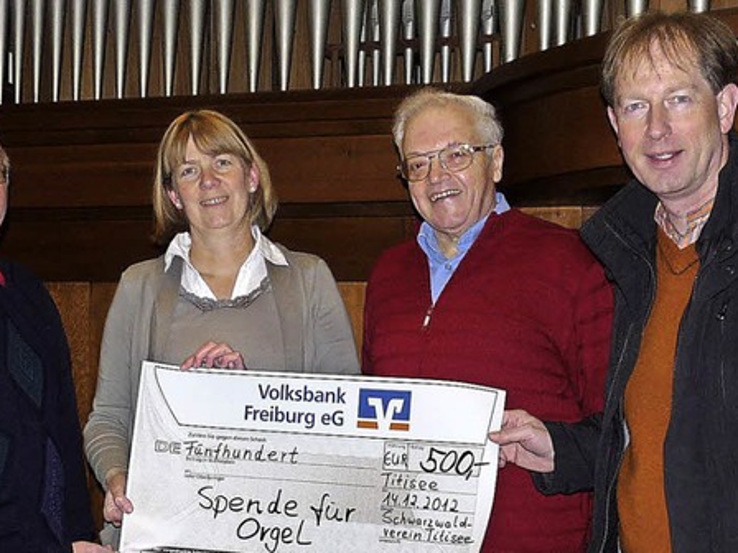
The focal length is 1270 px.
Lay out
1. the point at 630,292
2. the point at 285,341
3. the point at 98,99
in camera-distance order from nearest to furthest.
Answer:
1. the point at 630,292
2. the point at 285,341
3. the point at 98,99

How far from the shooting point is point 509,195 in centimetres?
443

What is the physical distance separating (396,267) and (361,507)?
0.70 meters

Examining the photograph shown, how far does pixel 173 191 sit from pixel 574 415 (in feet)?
4.15

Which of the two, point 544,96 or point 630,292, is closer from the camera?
point 630,292

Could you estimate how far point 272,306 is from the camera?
344 cm

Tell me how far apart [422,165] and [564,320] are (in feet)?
1.79

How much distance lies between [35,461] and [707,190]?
1.77m

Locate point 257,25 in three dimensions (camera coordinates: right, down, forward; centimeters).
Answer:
(-45, -102, 512)

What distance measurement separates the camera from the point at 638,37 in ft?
8.78

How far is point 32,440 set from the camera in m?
3.20

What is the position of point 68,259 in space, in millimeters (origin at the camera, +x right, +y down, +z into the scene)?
(-1284, -74, 5372)

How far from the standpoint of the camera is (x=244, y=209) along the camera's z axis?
3515 millimetres

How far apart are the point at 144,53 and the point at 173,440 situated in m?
2.51

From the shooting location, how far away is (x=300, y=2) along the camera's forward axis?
5380 mm

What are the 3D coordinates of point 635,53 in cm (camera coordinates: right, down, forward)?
(56, -47, 267)

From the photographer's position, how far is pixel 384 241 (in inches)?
196

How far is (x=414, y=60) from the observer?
498cm

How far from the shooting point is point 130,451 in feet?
10.8

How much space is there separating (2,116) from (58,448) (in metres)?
2.23

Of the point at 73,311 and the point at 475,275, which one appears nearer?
the point at 475,275

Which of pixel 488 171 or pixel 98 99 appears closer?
pixel 488 171

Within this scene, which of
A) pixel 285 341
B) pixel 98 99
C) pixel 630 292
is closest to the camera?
pixel 630 292
